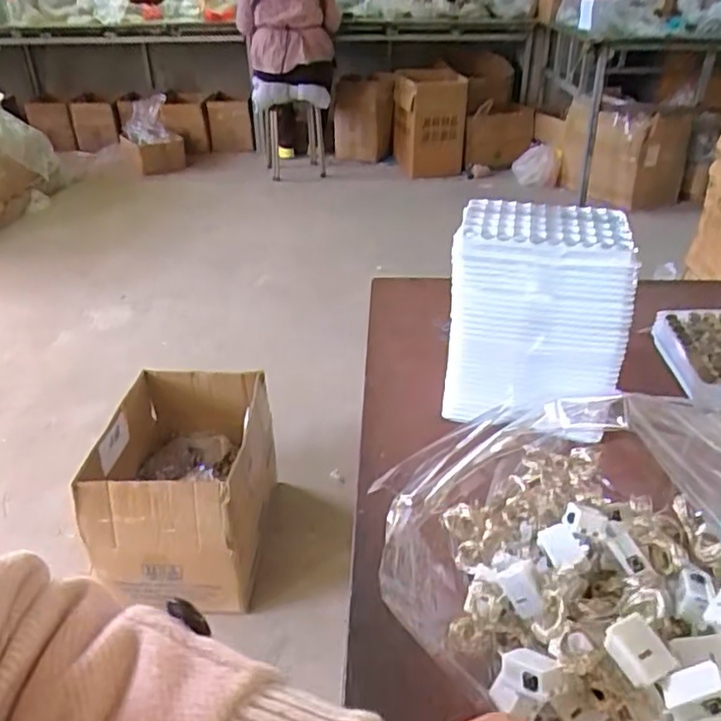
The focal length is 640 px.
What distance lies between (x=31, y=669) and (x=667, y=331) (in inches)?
22.45

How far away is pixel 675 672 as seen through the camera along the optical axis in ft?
0.90

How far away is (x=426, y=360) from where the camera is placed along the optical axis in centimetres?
58.9

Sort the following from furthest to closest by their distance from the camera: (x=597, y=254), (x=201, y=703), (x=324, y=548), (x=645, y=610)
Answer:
(x=324, y=548) > (x=597, y=254) > (x=645, y=610) > (x=201, y=703)

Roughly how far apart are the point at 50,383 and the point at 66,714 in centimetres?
180.9

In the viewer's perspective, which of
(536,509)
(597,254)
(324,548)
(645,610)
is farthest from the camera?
(324,548)

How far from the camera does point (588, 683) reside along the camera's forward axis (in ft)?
0.98

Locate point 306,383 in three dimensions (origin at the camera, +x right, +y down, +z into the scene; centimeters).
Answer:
(-15.6, 6.5, 183.6)

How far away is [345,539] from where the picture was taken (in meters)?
1.41

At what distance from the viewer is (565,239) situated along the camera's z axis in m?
0.46

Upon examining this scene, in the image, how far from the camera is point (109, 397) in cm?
178.6

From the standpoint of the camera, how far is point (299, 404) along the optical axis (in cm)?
176.8

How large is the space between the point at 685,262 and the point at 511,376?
1.17 meters

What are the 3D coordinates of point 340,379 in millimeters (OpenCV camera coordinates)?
(-57, 52, 1785)

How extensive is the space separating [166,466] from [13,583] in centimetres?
112.3

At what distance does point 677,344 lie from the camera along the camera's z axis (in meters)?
0.58

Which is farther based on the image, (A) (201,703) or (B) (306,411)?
(B) (306,411)

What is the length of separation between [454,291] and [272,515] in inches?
44.77

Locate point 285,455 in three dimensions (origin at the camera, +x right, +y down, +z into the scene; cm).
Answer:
(-19.1, 24.1, 162.6)

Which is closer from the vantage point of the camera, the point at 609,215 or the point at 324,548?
the point at 609,215

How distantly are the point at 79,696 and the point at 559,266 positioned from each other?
378 millimetres

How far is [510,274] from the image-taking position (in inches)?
18.40

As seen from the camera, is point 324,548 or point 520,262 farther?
point 324,548
